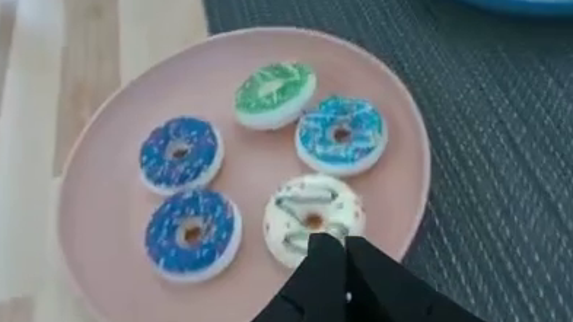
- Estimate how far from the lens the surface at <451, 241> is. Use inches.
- ~8.9 inches
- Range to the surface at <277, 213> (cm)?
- ~22.6 centimetres
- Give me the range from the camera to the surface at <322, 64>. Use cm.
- ~27.8 centimetres
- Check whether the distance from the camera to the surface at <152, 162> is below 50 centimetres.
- yep
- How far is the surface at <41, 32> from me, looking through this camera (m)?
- ~0.383 metres
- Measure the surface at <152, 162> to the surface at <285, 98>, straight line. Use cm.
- ~8.1 centimetres
